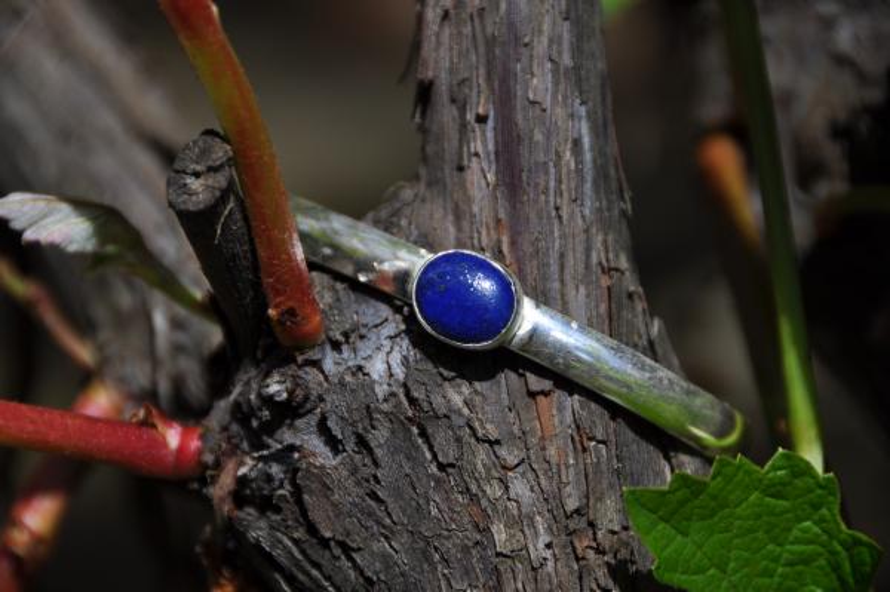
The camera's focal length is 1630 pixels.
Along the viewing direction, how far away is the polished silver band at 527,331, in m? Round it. Relative to the camera, the polished silver band at 527,331 sits at a depth of 0.21 m.
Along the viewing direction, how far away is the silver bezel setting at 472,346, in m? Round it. Relative to the camera, the silver bezel setting at 472,346 sits at a depth of 0.21 m.
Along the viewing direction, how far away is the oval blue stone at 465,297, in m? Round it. Relative to the camera, the oval blue stone at 465,297 sits at a depth of 0.21 m.
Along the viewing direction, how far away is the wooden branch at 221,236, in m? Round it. Relative to the camera, the wooden branch at 221,236 sits at a depth of 0.20 m.
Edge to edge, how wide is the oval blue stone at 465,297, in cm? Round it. The breadth of the oval blue stone at 465,297 is about 1 cm.
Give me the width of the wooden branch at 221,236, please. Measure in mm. The wooden branch at 221,236 is approximately 7 mm in width.
